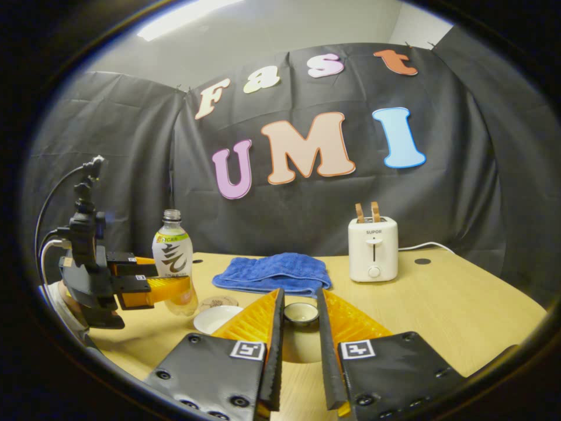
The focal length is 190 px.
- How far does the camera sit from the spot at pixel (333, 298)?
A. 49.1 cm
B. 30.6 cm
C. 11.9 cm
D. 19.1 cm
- C
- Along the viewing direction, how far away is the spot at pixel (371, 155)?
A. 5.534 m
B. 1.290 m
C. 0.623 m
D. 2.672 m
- C
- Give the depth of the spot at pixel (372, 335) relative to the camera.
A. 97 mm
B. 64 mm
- B
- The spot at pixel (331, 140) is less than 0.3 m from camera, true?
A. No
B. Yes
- A
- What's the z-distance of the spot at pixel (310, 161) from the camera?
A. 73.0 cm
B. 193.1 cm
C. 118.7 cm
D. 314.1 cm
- A
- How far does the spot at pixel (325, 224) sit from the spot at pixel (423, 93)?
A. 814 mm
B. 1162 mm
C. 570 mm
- A
